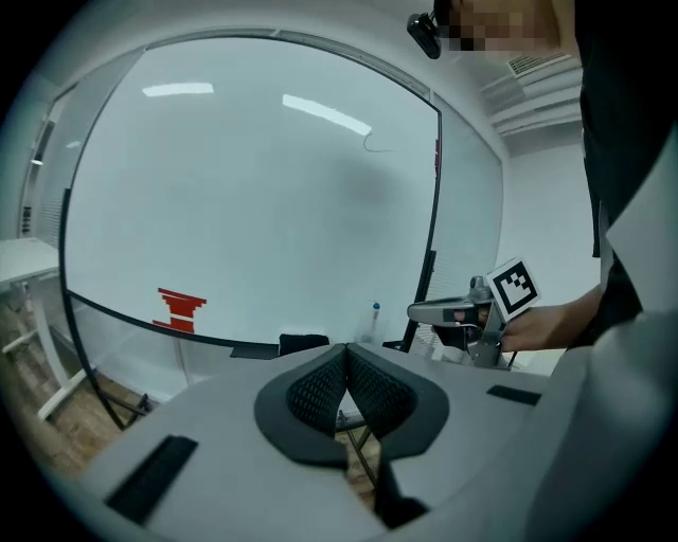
1. What's the range from the camera to the spot at pixel (441, 305) (cm)?
21.6 centimetres
2. Tell me how far it is between the spot at pixel (307, 232) and the spot at pixel (441, 305). Measure in cm.
29.5 centimetres
3. Depth estimate for the spot at pixel (307, 232), please. Measure in cm.
34.7 centimetres
4. How much distance separates the camera from the spot at pixel (242, 172) (cm)?
27.9 centimetres
5. From this vantage point, how far off is the spot at pixel (380, 231) (cm)?
40.6 centimetres
6. I'd like the distance from the camera to the spot at pixel (345, 384). Measure in cm.
9.8 centimetres
7. please estimate depth for the spot at pixel (449, 163)
Measure in cm.
82.1 centimetres
8. what is distance between the spot at pixel (256, 342) and the spot at pixel (380, 231)
Measure in cm.
42.1 centimetres
